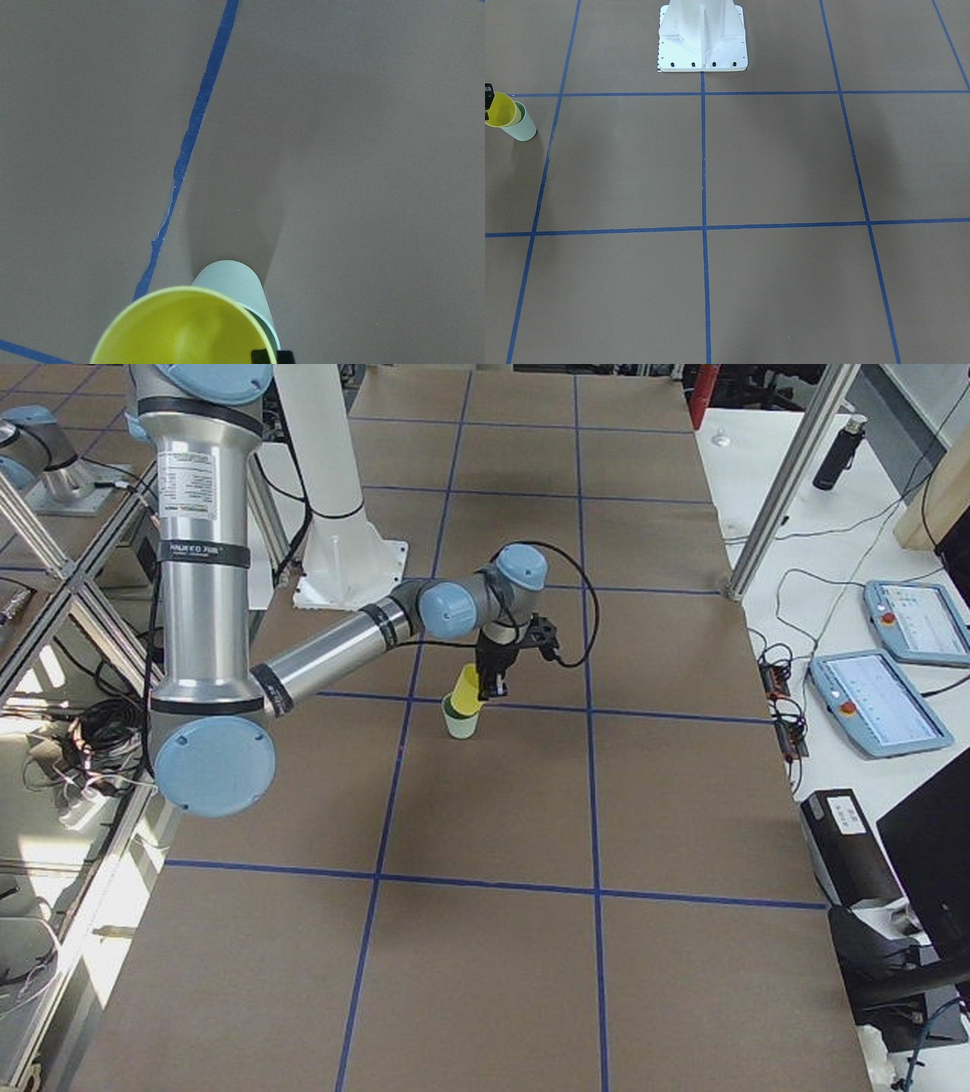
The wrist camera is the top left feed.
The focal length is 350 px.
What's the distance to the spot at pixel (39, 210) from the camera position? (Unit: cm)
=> About 29.2 cm.
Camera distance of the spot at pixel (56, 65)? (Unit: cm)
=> About 26.8 cm.
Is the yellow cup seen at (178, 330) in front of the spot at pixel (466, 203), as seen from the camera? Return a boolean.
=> True
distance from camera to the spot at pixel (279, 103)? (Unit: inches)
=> About 10.6 in.
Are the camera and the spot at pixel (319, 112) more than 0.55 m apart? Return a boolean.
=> False
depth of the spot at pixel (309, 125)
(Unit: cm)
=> About 27.2 cm.
